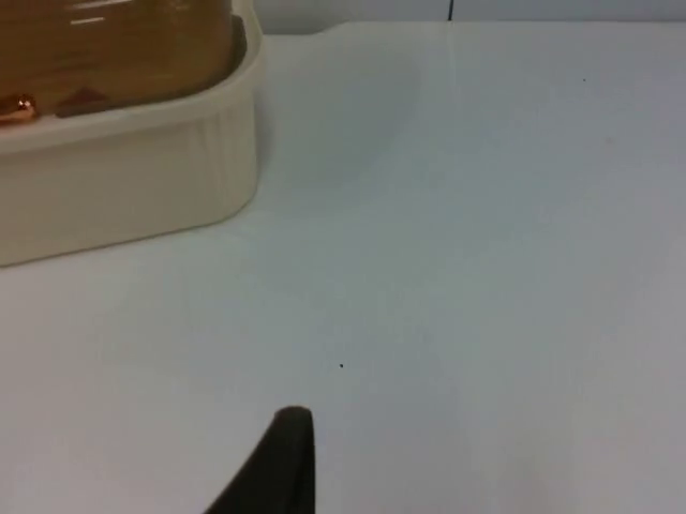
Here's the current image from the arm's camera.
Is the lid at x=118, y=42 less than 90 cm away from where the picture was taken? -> Yes
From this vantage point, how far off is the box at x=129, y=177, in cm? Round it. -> Around 46 cm
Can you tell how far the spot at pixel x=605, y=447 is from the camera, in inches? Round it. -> Around 16 in
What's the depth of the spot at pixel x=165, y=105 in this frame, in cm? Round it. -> Around 42 cm
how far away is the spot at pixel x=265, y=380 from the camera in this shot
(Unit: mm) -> Around 439 mm
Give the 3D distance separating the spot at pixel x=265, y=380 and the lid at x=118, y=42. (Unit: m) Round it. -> Around 0.23 m
